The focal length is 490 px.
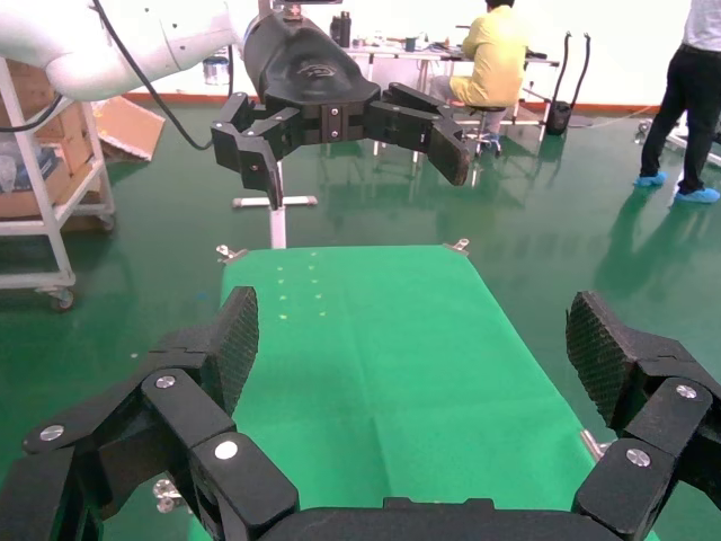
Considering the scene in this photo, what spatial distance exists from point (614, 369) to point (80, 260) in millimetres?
2223

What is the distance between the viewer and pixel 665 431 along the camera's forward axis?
85 mm

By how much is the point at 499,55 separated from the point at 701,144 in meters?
1.237

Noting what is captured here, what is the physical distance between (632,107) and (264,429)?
463.5cm

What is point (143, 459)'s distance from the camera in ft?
0.322

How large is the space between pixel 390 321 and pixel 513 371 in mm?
261

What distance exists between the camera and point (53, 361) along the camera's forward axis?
4.977 ft

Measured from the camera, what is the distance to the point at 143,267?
76.91 inches

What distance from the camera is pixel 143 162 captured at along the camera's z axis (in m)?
2.934

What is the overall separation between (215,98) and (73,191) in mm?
2338

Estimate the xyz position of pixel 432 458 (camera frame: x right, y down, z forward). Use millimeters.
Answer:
(107, 278, 720)

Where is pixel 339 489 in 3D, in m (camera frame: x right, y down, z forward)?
(-0.029, 0.307, 0.685)

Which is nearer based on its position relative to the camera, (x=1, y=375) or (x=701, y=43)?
(x=1, y=375)

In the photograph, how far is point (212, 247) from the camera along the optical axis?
2.082 metres

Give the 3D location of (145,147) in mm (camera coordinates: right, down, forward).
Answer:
(-1264, -730, 2967)

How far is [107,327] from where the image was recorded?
165.1cm

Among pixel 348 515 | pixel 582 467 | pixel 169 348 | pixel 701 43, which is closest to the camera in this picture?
pixel 348 515

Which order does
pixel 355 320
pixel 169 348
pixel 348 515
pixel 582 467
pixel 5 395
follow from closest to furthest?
pixel 348 515, pixel 169 348, pixel 582 467, pixel 355 320, pixel 5 395

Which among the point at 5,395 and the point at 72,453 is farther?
the point at 5,395

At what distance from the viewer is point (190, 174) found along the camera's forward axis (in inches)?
109.81

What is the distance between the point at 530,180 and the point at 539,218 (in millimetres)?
525

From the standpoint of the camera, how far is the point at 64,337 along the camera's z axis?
1611mm

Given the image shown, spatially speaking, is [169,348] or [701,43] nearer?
[169,348]
